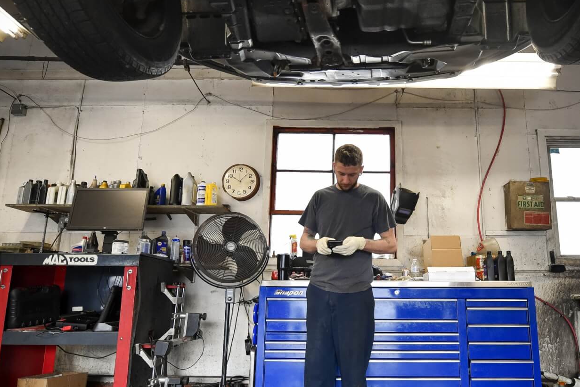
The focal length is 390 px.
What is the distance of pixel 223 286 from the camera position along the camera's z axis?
8.22 ft

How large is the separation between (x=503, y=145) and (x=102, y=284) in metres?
3.59

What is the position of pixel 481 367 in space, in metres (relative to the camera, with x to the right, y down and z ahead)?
(1.19, 1.08, 2.17)

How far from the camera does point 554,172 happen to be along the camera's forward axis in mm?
3335

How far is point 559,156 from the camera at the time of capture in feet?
11.1

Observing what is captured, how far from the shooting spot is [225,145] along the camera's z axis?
3809 mm

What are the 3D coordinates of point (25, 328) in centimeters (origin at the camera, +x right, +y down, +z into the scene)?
(-152, 81, 253)

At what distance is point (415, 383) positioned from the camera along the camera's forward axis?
7.22 feet

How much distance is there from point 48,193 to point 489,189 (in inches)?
151

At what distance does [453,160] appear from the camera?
3.47 meters

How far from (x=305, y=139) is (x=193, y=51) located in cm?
220

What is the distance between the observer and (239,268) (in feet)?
8.36

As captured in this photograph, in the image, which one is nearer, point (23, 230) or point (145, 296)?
point (145, 296)

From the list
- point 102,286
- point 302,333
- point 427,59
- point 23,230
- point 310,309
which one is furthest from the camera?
point 23,230

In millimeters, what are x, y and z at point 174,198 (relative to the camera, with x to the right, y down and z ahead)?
(-924, 64, 3476)

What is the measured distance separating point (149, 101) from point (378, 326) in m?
3.05

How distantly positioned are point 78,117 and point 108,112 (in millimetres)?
285

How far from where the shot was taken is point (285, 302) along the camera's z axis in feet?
8.11

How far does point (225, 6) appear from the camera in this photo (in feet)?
4.60

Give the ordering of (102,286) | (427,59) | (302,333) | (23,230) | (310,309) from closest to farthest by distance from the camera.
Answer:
(427,59)
(310,309)
(302,333)
(102,286)
(23,230)

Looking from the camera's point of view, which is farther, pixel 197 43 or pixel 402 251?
pixel 402 251

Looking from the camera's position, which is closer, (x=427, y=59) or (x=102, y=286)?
(x=427, y=59)

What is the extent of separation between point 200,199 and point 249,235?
3.58 ft
